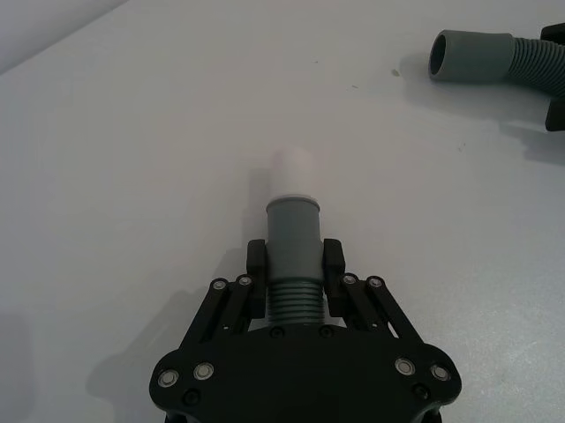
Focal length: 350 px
Which is closest to the camera between the spot at (456, 341) and the spot at (506, 142)? -> The spot at (456, 341)
How far off is the spot at (452, 77) from whoever took this picture? Answer in cm. A rough figure will do. -> Approx. 22 cm
Any idea how far the spot at (267, 364) is from the spot at (456, 341)? Answer in cm. A rough figure will do. -> Approx. 10 cm
Is the spot at (363, 373) farther from the camera than the white sleeve near (293, 170)? True or false? -> False
Of the spot at (267, 364) and the spot at (270, 149), which is a longer way from the camera? -> The spot at (270, 149)
